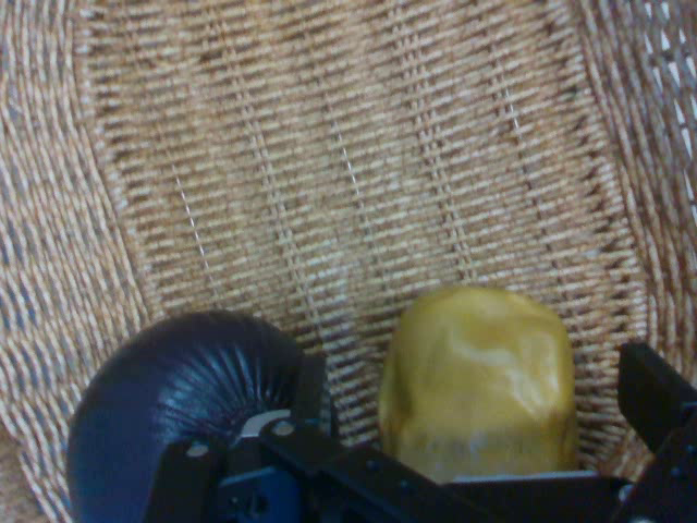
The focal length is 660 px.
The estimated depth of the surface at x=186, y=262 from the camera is 241 millimetres.
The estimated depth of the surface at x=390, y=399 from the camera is 213 millimetres.
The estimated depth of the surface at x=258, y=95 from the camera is 230 millimetres.
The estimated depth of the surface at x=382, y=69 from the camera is 221 millimetres.
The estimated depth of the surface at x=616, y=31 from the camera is 204 millimetres.
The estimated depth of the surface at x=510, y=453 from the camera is 186 millimetres.
